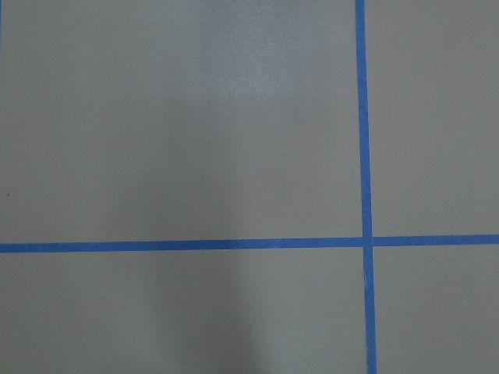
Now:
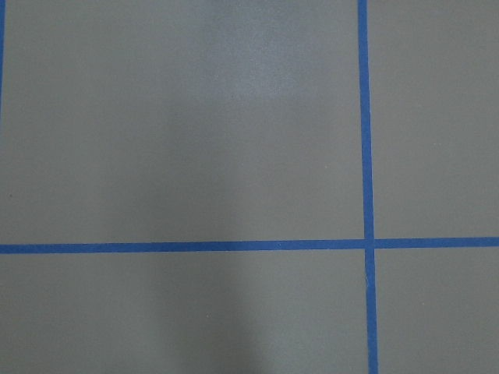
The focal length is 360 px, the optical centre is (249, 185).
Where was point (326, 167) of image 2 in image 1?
[324, 165]
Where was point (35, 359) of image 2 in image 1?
[33, 359]
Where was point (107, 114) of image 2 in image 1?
[104, 112]
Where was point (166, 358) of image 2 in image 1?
[164, 357]
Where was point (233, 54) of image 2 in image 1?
[230, 52]
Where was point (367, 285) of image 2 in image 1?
[366, 283]
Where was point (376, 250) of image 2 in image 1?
[374, 248]
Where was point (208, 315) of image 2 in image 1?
[206, 313]
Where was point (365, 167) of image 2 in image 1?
[363, 165]
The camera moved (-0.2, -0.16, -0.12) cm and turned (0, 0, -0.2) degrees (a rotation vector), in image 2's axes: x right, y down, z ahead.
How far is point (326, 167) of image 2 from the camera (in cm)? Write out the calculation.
Same point in image 1: (324, 165)
Lens distortion: small
With the camera's turn undone = (324, 165) rotated by (0, 0, 0.2) degrees = (324, 165)
Disparity in x = 324 - 326 = -2 px, too small to triangulate
Depth by eye: about 38.7 cm
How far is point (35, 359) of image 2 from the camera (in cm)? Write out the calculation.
Same point in image 1: (33, 359)
Lens distortion: small
With the camera's turn undone = (33, 359) rotated by (0, 0, 0.2) degrees = (32, 358)
Disparity in x = 32 - 35 = -3 px, too small to triangulate
Depth by eye: about 37.7 cm
